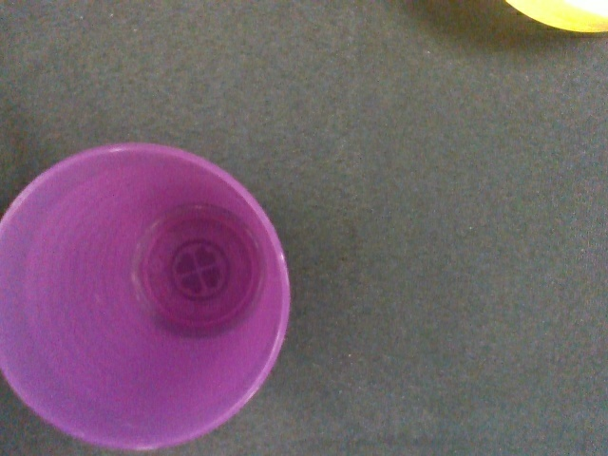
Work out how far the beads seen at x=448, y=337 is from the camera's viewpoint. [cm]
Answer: not visible
